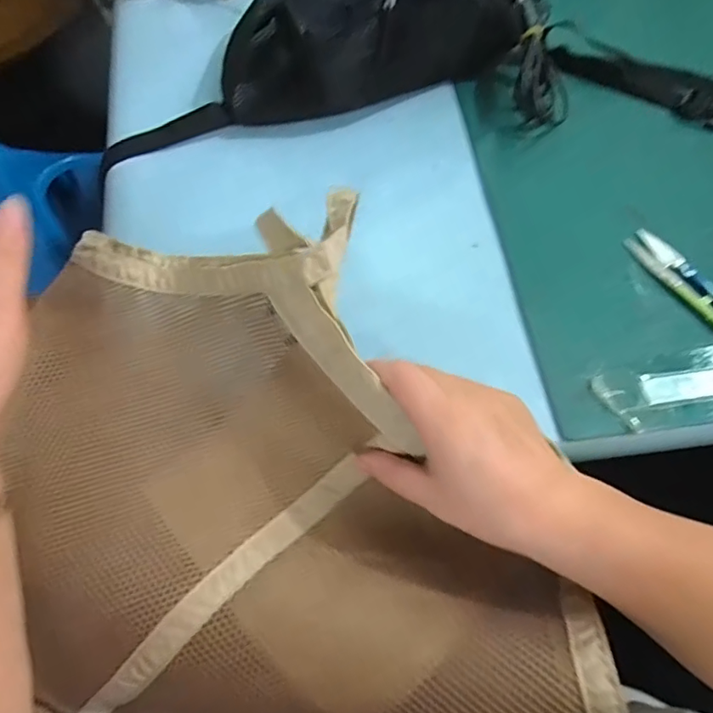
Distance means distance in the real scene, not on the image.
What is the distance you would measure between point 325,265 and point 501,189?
0.244 meters

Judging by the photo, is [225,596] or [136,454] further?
[136,454]

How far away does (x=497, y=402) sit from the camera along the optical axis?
0.945 ft

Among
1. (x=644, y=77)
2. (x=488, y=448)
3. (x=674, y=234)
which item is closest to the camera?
(x=488, y=448)

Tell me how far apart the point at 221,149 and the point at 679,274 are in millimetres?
406

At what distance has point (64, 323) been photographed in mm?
344

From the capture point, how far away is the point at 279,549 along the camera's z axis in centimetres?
31.4

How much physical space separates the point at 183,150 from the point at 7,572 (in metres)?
0.366

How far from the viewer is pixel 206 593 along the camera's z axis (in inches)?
11.50

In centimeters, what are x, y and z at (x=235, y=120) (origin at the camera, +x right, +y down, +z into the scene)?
(-11.1, -21.4, 46.0)

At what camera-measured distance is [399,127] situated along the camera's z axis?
0.469 m

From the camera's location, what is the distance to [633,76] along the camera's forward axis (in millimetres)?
506

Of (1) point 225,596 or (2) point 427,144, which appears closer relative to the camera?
(1) point 225,596

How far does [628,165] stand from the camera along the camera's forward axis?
1.513 ft

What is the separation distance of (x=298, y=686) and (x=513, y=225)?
0.374 meters

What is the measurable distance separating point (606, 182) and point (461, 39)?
18.1cm

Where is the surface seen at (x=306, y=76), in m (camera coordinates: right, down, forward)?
(-0.045, -0.246, 0.450)

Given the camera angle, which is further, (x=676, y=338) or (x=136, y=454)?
(x=676, y=338)

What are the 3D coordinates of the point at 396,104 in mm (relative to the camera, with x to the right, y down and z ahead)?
(36, -231, 474)

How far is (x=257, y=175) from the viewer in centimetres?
47.5

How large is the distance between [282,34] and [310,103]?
0.060 meters

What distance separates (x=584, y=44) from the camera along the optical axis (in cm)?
49.2

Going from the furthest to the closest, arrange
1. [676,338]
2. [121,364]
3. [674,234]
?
[674,234] → [676,338] → [121,364]
